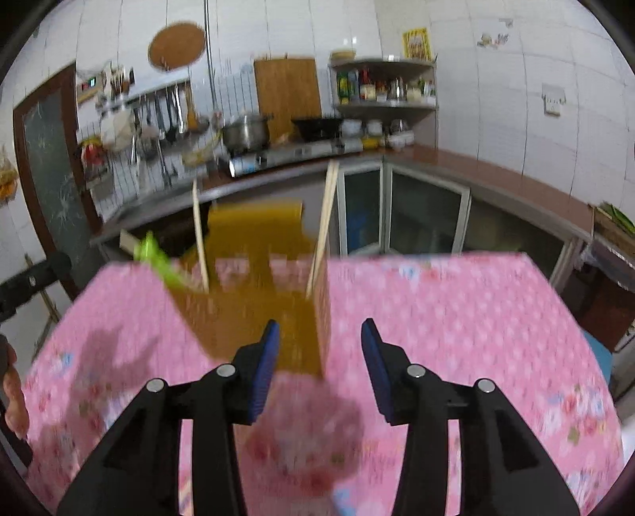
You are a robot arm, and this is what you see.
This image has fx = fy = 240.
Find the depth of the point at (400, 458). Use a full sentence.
The camera is separated from the point at (400, 458) by 16.3 cm.
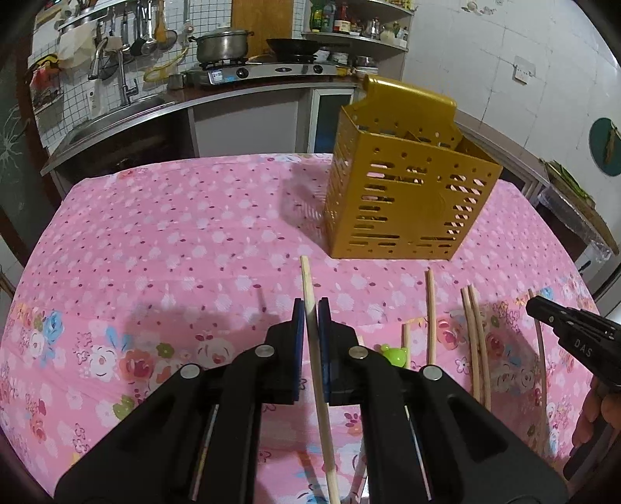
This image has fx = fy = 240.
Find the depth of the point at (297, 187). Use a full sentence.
The camera is separated from the point at (297, 187) by 31.1 cm.
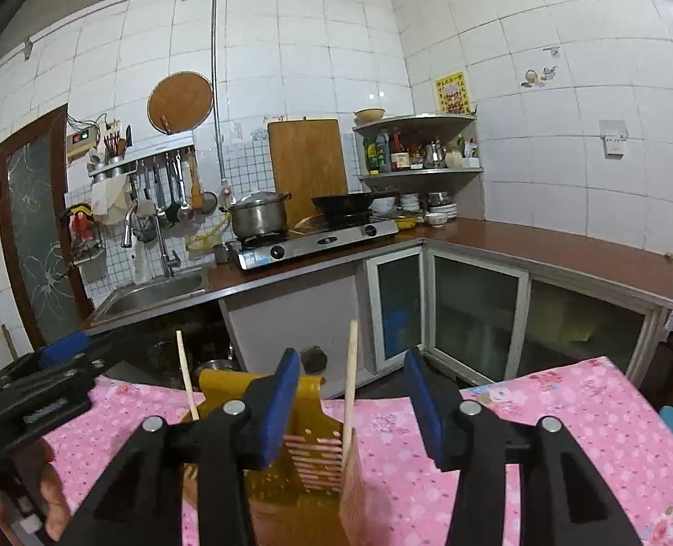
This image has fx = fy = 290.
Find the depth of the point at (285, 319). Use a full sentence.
The camera is separated from the point at (285, 319) by 113.7 cm.
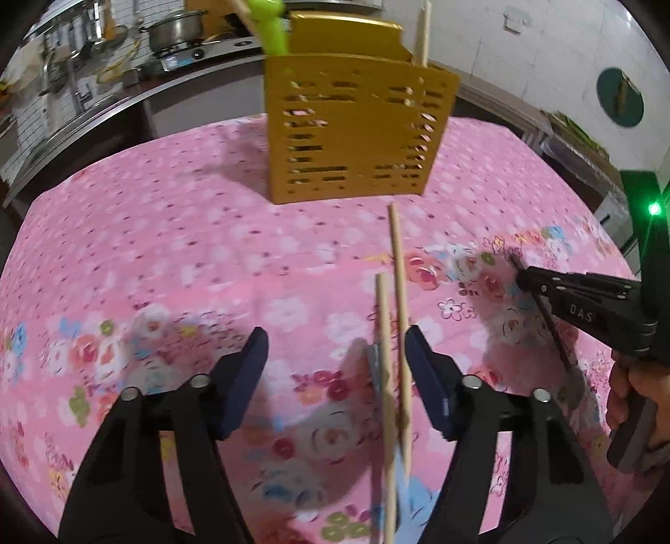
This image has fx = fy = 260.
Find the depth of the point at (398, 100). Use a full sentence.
The camera is separated from the point at (398, 100) by 16.4 cm.
